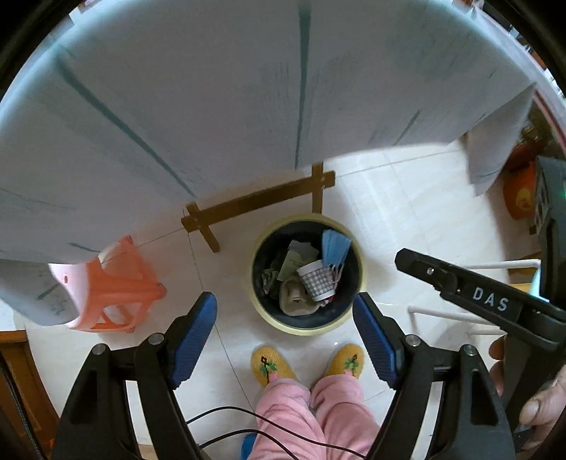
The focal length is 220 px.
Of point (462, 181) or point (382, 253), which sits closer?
point (382, 253)

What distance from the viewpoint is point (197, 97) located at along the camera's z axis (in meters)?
0.07

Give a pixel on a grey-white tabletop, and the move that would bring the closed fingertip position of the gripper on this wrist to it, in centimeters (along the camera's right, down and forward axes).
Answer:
[212, 106], offset (-3.2, -9.5, -4.8)

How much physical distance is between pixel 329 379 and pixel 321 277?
31.9 centimetres

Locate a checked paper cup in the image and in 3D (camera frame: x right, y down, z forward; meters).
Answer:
[317, 280], at (0.074, 0.087, 0.457)

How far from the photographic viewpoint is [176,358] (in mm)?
65

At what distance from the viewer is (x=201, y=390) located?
1.821ft

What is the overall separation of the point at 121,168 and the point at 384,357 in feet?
0.52

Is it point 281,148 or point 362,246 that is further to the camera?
point 362,246

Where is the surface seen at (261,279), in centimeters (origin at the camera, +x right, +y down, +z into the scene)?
(-4.9, 9.4, 50.1)

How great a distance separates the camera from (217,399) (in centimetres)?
55.0

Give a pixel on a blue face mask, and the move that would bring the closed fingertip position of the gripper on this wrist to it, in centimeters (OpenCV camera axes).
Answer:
[334, 246], offset (10.7, -2.1, 30.6)

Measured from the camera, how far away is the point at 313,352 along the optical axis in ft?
1.96

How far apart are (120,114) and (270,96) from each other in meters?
0.07

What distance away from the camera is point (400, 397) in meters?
0.05

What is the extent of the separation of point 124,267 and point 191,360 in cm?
76.0

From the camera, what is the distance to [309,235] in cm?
52.2

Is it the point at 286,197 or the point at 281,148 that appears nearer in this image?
the point at 281,148

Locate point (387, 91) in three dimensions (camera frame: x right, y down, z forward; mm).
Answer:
(63, -89, 97)

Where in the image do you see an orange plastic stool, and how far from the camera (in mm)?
(117, 294), 409 mm

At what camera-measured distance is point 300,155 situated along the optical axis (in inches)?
6.06
